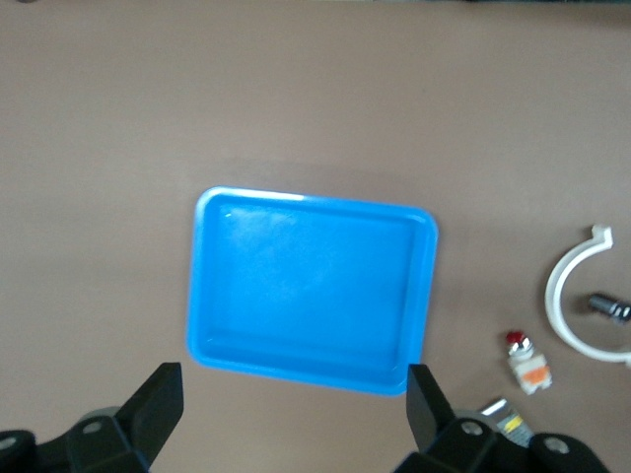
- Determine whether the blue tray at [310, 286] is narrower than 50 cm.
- Yes.
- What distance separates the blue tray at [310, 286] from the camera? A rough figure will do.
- It's 56 cm away.
